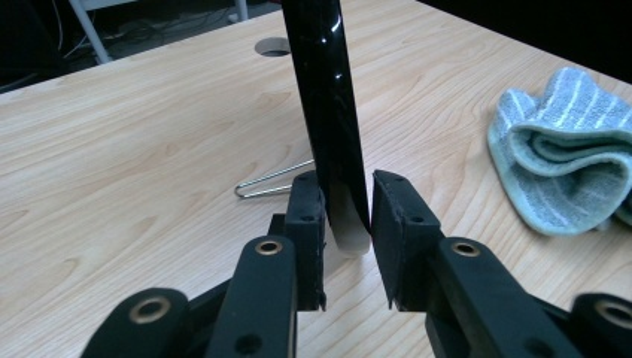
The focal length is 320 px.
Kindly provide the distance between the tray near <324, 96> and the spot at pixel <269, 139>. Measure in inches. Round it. 8 inches
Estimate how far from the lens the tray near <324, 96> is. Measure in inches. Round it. 4 inches
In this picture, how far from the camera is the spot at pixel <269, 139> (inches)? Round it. 11 inches
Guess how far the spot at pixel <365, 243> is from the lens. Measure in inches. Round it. 5 inches
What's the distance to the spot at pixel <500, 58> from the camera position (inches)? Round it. 15 inches
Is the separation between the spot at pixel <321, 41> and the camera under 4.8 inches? Yes
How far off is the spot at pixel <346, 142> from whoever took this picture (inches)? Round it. 4 inches
